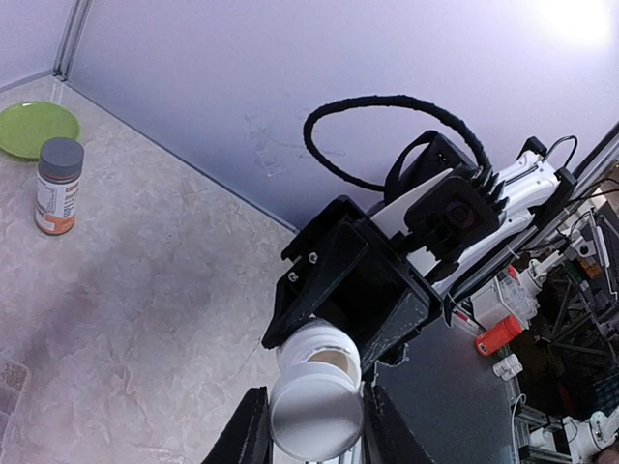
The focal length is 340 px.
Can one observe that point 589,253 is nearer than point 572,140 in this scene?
No

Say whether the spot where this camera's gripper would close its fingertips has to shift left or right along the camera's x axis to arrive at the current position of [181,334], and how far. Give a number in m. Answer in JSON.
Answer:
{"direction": "left", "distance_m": 0.147}

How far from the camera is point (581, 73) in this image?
441 mm

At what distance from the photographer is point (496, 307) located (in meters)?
0.728

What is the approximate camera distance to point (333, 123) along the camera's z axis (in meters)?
0.580

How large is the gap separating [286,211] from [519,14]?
23.01 inches

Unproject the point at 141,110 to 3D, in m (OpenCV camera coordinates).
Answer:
(-0.346, -0.249, 0.612)

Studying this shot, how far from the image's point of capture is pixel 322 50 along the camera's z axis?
513 mm

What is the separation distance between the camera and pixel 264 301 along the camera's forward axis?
463mm

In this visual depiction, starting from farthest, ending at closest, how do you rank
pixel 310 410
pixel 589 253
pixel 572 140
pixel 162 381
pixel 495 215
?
pixel 589 253 → pixel 572 140 → pixel 162 381 → pixel 495 215 → pixel 310 410

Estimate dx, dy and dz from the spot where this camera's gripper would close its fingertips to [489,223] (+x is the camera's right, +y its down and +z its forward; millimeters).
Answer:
(82, -55, 50)

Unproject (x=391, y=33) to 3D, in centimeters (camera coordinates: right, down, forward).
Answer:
(13.1, -32.4, 48.1)

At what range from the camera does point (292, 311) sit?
0.150m

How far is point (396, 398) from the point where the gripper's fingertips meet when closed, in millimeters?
438

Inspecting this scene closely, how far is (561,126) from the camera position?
1.648 feet

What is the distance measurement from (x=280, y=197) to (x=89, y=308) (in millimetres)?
437

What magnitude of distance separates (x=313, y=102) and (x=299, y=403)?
55.2 cm

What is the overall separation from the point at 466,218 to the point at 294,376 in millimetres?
110

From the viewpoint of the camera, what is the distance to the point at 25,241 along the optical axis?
0.300m

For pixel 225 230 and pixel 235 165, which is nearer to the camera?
pixel 225 230

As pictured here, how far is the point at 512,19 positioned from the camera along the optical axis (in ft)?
1.398

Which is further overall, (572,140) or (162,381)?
(572,140)

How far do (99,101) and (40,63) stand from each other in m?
0.168

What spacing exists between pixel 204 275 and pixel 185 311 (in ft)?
0.214

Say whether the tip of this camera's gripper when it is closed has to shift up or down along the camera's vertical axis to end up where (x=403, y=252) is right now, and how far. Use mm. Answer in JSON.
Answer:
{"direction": "up", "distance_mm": 38}

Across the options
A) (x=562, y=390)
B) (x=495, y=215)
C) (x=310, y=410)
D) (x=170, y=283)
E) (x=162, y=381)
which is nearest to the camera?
(x=310, y=410)

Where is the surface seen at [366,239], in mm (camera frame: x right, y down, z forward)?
(31, 4, 189)
